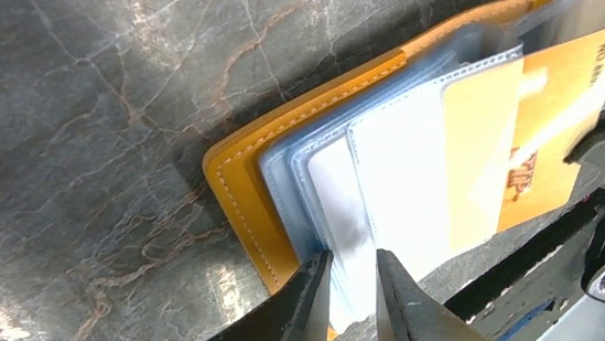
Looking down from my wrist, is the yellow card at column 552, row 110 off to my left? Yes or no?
no
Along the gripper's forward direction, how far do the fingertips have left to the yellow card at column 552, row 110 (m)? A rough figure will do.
about 0.03 metres
